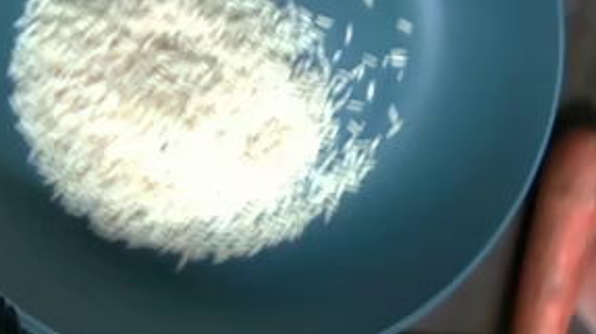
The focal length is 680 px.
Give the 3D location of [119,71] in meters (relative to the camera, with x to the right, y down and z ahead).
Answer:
(-0.059, -0.032, 0.223)

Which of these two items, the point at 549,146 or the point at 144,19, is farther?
the point at 549,146

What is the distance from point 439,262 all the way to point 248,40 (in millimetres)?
104

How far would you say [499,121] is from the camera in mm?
238

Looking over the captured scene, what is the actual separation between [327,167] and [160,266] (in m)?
0.071

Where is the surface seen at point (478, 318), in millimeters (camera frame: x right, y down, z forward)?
(81, 67, 307)

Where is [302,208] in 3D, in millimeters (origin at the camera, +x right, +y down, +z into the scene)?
(2, 15, 262)

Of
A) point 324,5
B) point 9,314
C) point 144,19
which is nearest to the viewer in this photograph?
point 9,314

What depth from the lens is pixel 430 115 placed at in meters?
0.259

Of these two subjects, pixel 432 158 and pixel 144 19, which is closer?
pixel 144 19

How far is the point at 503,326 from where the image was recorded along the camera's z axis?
31.2cm

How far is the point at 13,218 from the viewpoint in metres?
0.220

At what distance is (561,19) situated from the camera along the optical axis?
0.211 m

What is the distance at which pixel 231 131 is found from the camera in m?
0.241

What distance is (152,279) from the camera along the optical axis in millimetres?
239

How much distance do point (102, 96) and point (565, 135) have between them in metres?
0.181

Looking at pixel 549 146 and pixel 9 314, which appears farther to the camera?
pixel 549 146

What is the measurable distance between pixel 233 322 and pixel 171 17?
4.17 inches

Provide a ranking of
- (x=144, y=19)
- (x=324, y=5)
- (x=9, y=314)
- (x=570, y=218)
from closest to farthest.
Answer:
1. (x=9, y=314)
2. (x=144, y=19)
3. (x=324, y=5)
4. (x=570, y=218)

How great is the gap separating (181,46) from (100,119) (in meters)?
0.036

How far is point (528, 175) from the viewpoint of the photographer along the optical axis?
0.754 feet

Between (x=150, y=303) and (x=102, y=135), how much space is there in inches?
2.28

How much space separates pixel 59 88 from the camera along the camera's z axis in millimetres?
222
